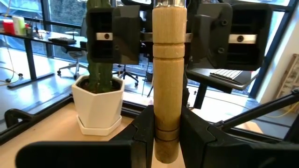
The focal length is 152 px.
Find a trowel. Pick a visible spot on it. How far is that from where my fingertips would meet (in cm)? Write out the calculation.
Where the fingertips would meet: at (164, 111), depth ≈ 11.0 cm
Trowel: at (170, 75), depth ≈ 8.0 cm
Ahead = object depth − fingertip depth = 8.0 − 11.0 = -3.0 cm
Right of the fingertips ≈ 0.0 cm
Down from the fingertips ≈ -2.4 cm
Straight-line distance = √(ahead² + right² + down²) = √((-3.0)² + 0.0² + (-2.4)²) = 3.8 cm
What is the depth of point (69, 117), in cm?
47.4
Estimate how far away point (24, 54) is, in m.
3.49
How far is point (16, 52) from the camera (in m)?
3.55
